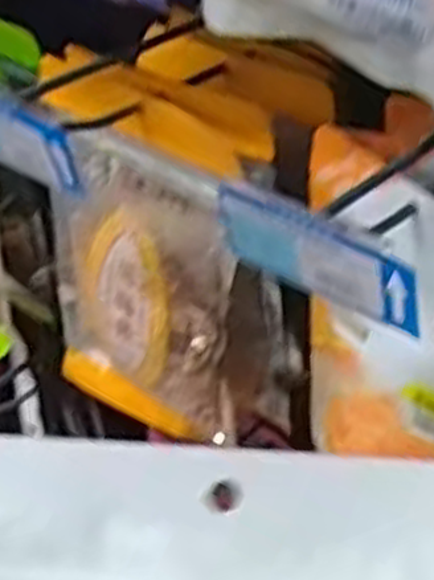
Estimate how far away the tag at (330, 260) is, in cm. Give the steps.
Edges: (218, 212), (418, 297)
Actual span ~ 8.8 cm
Span in pixels = sqrt((418 - 218)**2 + (297 - 212)**2) = 217 px
Focal length ~ 980 px
Distance = focal length * actual span / span in pixels = 980 * 8.8 / 217 = 39.7 cm
